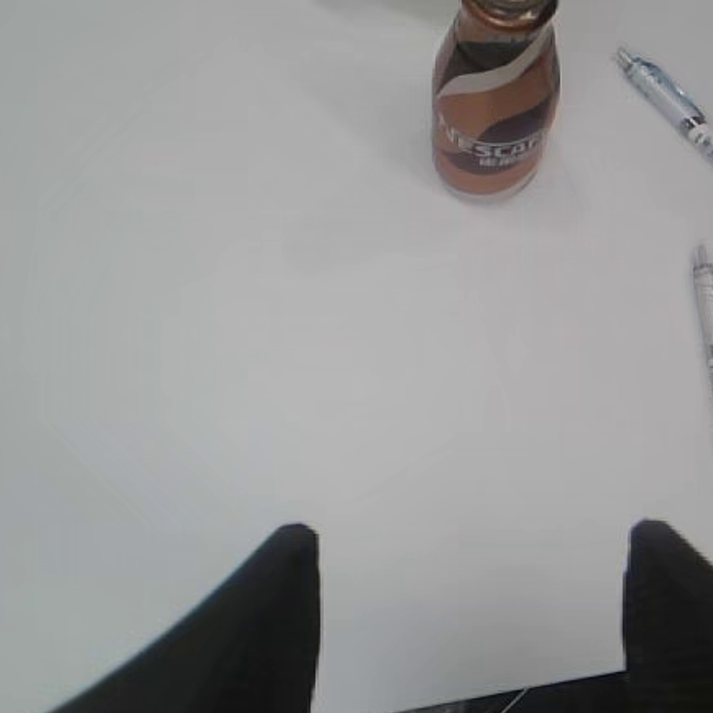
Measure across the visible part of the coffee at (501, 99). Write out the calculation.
Physical size ~ 5.4 cm
Endpoints: (432, 99), (557, 99)
Size in pixels = 557 - 432 = 125 px
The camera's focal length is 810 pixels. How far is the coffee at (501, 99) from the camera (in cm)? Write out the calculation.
Distance from the camera = focal length * physical size / size in pixels = 810 * 5.4 / 125 = 35.0 cm
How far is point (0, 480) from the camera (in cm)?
38.5
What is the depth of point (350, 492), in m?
0.390
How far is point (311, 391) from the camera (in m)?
0.400
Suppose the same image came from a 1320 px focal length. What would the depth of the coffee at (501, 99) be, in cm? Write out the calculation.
Distance from the camera = focal length * physical size / size in pixels = 1320 * 5.4 / 125 = 57.0 cm
